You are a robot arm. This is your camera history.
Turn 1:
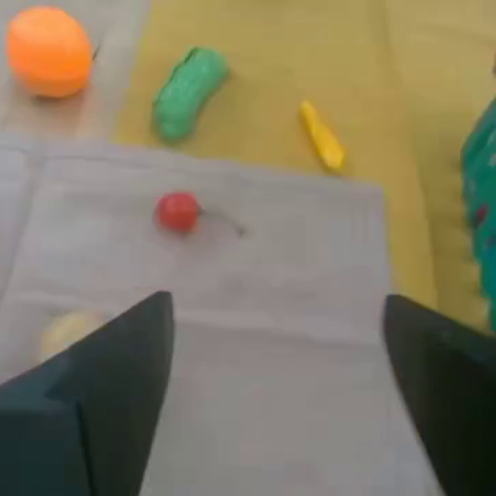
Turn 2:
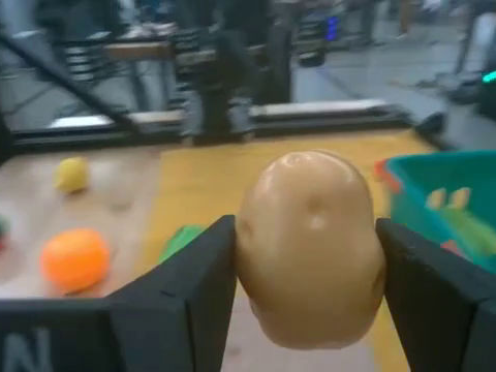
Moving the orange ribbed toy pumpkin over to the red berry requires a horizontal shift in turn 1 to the right.
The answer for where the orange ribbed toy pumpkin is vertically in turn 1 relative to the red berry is up.
